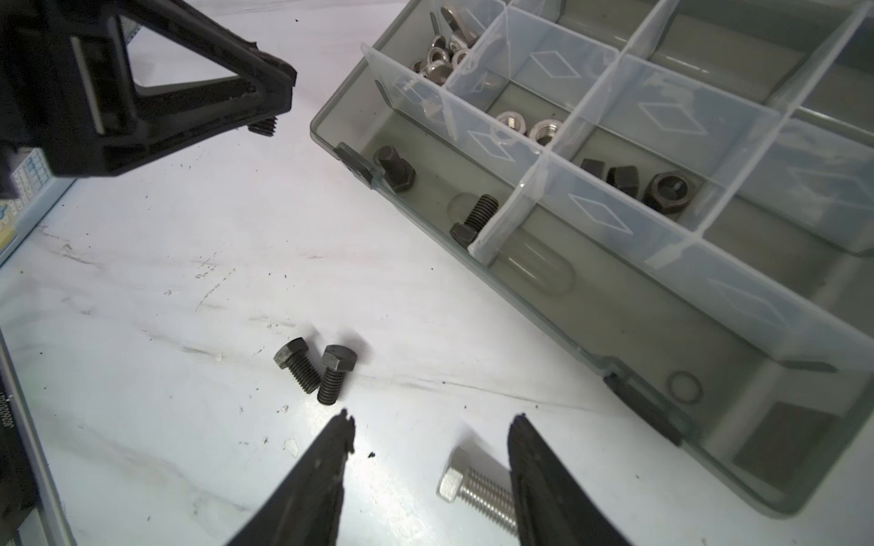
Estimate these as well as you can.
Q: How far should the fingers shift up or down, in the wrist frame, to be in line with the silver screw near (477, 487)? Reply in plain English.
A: Should be 3.4 in down.
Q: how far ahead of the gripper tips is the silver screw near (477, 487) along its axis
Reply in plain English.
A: 1.2 in from the fingertips.
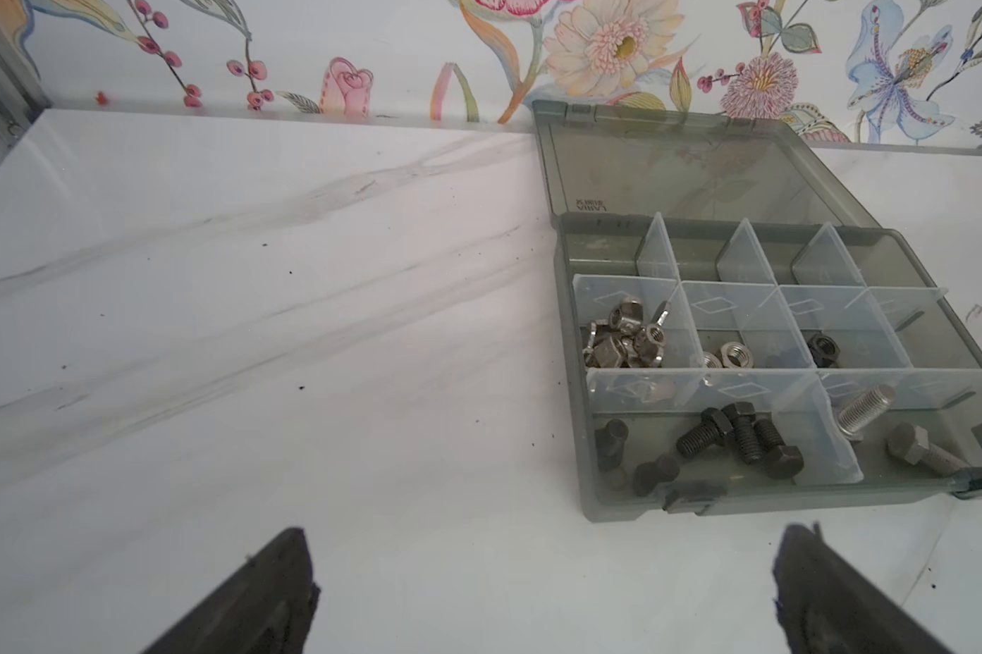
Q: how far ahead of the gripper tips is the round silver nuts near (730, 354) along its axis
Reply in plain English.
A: 9.1 in from the fingertips.
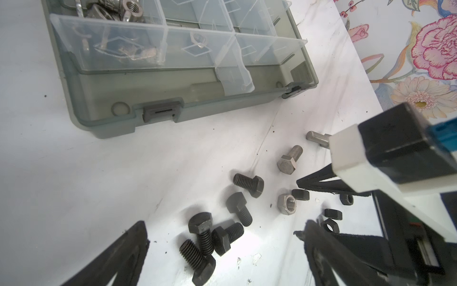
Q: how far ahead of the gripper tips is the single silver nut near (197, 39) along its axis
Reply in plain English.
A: 4.9 in from the fingertips.
